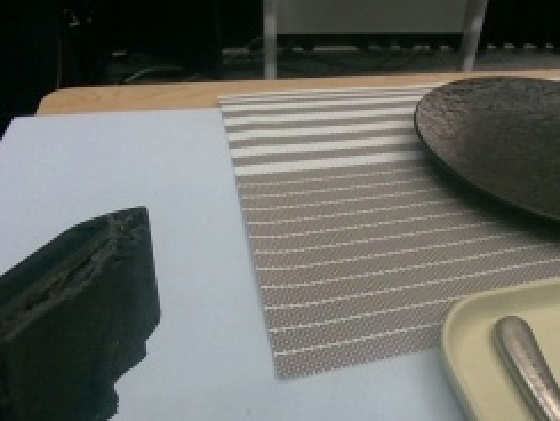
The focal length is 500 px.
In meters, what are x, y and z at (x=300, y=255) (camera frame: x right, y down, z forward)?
(0.011, 0.023, 0.260)

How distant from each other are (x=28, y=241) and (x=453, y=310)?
0.703 ft

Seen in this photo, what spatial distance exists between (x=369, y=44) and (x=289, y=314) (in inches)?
85.85

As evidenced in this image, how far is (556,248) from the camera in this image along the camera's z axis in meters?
0.260

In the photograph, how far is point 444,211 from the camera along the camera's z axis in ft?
0.945

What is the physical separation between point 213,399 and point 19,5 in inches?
49.87

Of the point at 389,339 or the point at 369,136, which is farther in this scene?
the point at 369,136

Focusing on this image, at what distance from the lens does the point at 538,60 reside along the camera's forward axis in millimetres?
2237

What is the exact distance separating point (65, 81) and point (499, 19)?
1.888 metres

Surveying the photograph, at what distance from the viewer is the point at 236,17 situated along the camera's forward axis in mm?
1900

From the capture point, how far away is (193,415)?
7.57 inches

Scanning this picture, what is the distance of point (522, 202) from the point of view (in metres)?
0.268

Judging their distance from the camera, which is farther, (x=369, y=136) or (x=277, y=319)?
(x=369, y=136)

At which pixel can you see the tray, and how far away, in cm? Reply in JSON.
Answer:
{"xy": [488, 323], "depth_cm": 21.4}

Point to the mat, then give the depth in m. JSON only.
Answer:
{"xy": [373, 245], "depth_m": 0.266}

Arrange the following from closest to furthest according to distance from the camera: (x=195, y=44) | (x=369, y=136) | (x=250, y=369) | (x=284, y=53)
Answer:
(x=250, y=369) → (x=369, y=136) → (x=195, y=44) → (x=284, y=53)

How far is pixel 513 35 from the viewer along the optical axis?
7.463ft

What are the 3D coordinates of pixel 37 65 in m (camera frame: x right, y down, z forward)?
(-0.576, -0.350, 1.293)

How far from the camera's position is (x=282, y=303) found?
23.5 centimetres
